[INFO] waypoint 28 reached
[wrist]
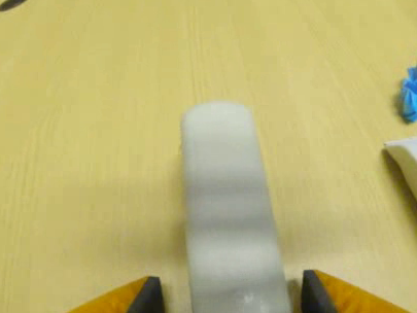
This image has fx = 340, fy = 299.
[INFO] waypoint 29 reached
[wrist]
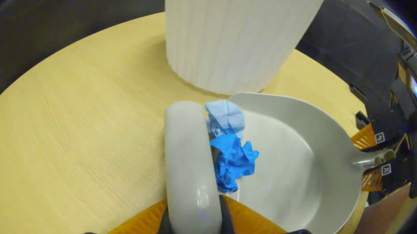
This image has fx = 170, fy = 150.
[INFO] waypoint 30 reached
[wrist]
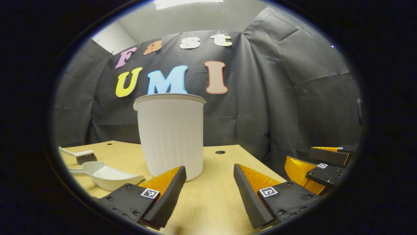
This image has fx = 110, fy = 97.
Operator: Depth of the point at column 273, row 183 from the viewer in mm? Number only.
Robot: 71
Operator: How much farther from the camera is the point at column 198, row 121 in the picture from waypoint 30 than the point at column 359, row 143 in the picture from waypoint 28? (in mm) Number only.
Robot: 114
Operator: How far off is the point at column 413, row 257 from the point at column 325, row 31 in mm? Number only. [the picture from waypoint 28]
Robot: 231
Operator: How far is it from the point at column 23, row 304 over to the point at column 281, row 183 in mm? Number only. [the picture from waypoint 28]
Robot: 171
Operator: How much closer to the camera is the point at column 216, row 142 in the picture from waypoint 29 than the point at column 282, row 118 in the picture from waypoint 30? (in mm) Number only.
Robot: 439
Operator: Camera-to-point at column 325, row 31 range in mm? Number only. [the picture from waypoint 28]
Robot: 272
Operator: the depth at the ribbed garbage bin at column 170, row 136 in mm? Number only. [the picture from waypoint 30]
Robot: 254
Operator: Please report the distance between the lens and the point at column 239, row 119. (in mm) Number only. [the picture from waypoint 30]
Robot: 841
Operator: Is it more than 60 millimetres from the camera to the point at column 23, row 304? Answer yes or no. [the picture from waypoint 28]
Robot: yes
